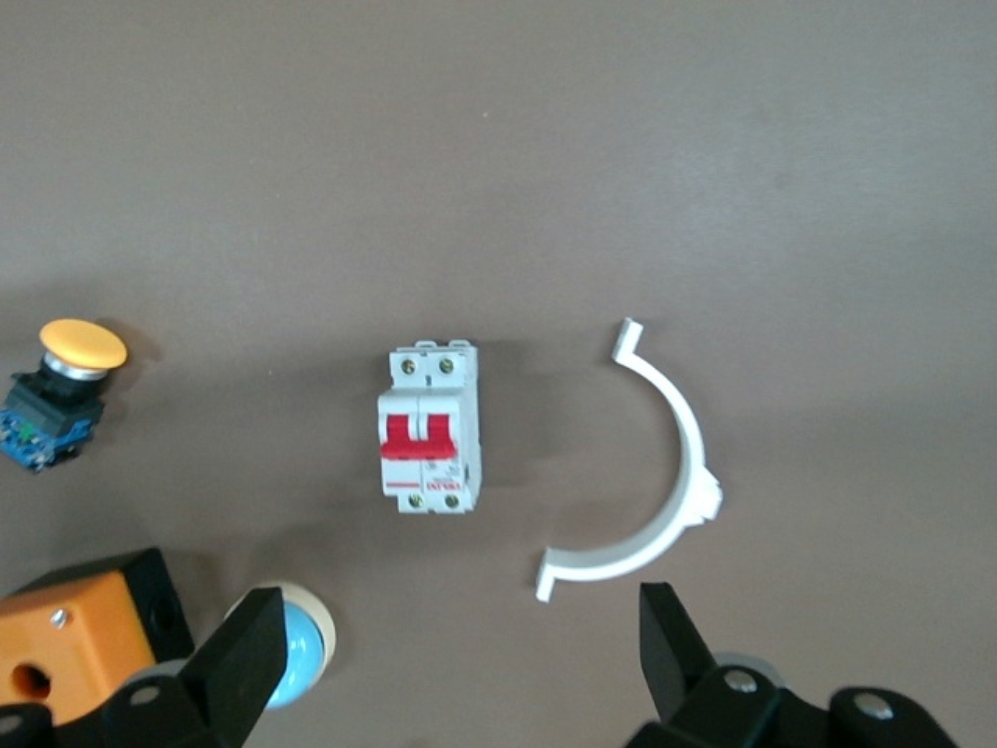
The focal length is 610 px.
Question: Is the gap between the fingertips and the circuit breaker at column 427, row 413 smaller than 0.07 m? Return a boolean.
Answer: false

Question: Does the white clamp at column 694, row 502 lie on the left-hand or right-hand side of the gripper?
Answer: right

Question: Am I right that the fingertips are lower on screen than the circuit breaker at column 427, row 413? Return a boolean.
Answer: true

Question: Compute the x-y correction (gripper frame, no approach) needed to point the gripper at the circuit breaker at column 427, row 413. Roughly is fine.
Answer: 0.02 m to the left and 0.03 m up

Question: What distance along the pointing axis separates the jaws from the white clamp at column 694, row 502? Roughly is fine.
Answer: 0.13 m

